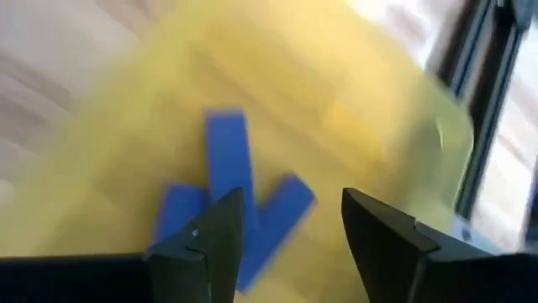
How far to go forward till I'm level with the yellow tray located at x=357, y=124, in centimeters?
13.3 cm
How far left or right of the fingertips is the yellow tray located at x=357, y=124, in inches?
Right by 2.4 in
